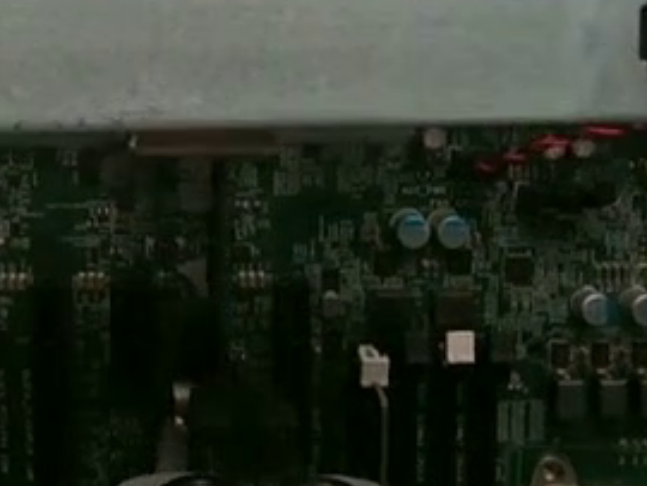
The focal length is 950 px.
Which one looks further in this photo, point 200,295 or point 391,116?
point 200,295

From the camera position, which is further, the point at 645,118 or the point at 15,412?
the point at 15,412

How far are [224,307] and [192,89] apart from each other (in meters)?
0.162

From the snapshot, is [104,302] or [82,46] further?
[104,302]

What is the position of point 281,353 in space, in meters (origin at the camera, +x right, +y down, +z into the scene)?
(-0.011, 0.027, 0.244)

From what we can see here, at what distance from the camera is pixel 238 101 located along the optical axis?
0.086 m

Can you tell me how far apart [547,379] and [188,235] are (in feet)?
0.326

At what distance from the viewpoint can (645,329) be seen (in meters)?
0.258

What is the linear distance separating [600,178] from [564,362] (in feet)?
0.158

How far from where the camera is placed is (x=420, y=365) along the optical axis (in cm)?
23.5

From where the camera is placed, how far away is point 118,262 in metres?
0.238

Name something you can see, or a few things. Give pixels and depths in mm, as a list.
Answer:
- motherboard [379,266]: 246 mm

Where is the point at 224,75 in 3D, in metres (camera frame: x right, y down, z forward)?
(-0.009, -0.015, 0.085)

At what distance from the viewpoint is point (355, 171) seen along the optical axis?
0.241 metres

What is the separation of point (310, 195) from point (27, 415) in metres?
0.093

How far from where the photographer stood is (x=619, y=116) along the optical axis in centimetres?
9.2

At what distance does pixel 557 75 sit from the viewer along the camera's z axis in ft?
0.294

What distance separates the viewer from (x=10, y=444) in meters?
0.243
